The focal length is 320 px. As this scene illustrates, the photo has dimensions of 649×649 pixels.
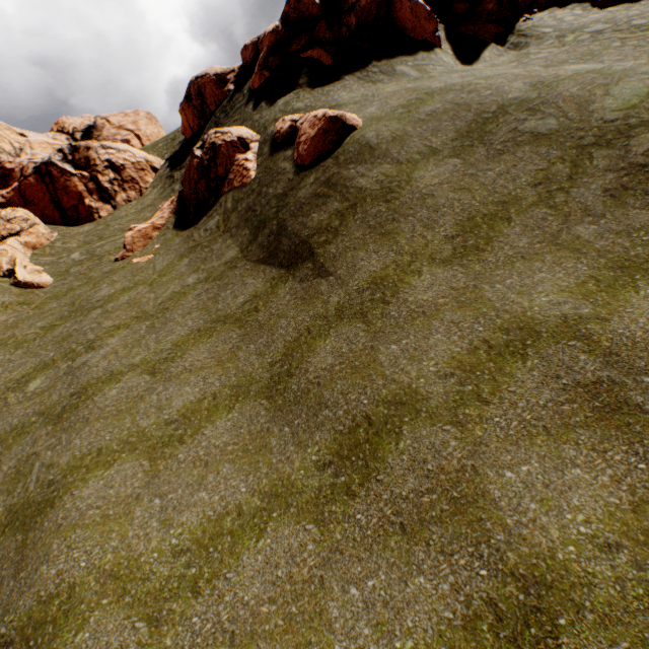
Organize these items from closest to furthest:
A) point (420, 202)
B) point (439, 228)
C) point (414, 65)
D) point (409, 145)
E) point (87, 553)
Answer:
point (87, 553) → point (439, 228) → point (420, 202) → point (409, 145) → point (414, 65)

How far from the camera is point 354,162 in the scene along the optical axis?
473 inches

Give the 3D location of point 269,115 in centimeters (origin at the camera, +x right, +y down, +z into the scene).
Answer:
(-300, -1138, 1764)

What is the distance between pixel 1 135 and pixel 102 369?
5748 centimetres

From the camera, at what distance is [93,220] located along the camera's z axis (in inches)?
989

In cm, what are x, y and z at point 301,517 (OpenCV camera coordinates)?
(-41, 346, 582)

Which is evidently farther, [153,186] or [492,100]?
[153,186]

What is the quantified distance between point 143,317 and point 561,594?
13680 millimetres

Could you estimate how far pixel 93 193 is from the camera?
1003 inches

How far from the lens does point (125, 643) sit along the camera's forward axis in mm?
5008

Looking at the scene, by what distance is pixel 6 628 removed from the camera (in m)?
5.61

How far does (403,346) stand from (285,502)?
4.01 m

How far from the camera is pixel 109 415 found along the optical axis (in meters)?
9.00

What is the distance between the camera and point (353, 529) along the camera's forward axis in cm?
547

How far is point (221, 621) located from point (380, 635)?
245 centimetres

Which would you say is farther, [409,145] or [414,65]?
[414,65]

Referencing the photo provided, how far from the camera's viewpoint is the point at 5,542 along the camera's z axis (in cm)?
732

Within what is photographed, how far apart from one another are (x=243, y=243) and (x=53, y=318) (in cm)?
982

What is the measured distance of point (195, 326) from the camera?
36.5 feet

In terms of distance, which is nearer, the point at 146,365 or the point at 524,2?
the point at 146,365

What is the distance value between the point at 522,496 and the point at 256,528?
14.8ft

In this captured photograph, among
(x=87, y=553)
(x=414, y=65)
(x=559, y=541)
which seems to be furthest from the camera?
(x=414, y=65)

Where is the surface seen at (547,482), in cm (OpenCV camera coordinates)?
(349, 247, 508)
